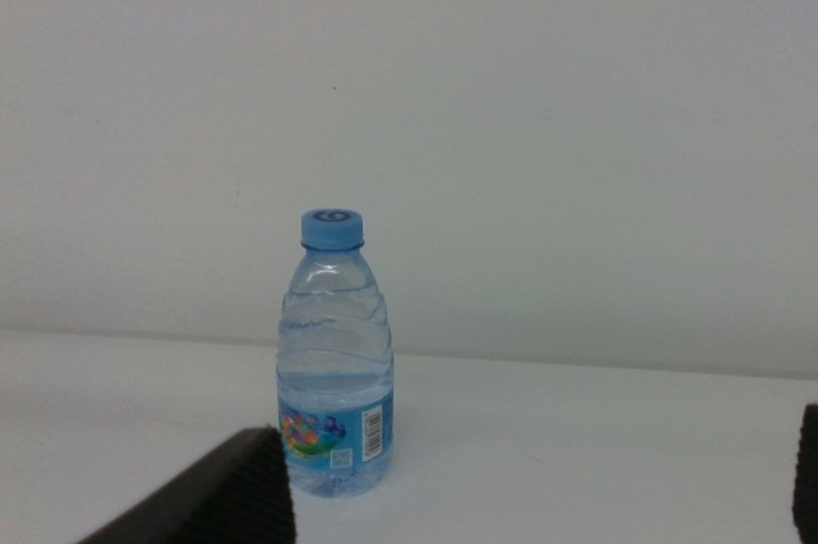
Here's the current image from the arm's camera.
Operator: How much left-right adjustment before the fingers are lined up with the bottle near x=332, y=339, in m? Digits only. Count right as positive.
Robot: -0.111
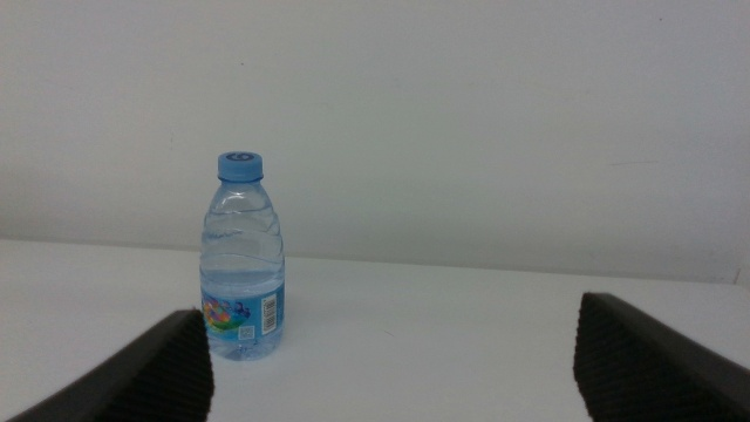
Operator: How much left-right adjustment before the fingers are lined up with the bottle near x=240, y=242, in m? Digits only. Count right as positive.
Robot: -0.111
